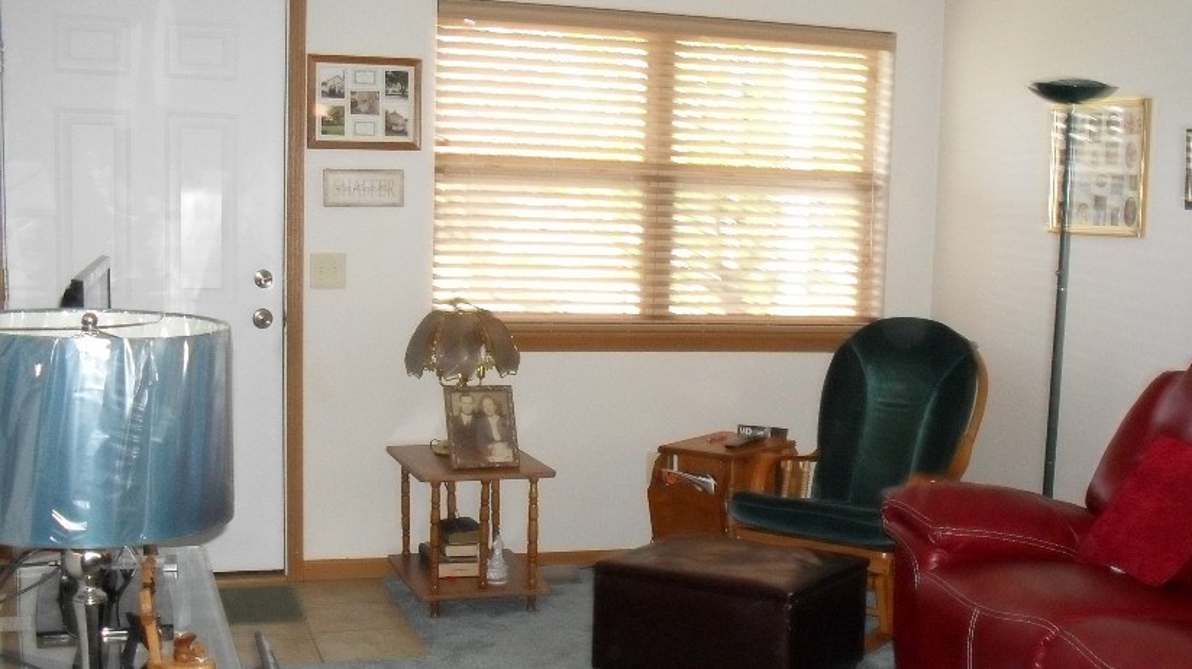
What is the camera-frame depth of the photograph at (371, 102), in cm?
522.9
